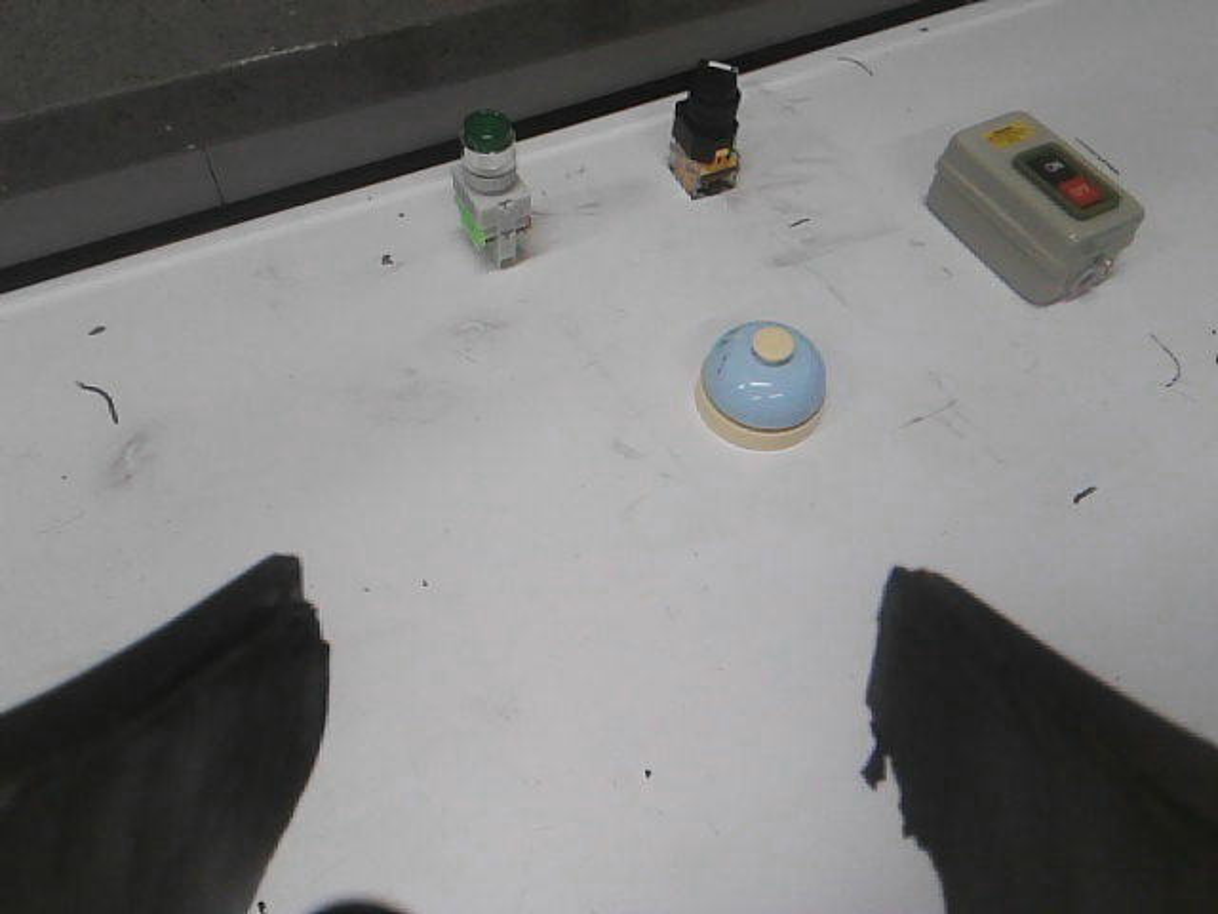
camera to the grey switch box distance pls
Answer: Approx. 47.5 cm.
Estimate the actual length of the grey switch box.
Answer: Approx. 10.9 cm.
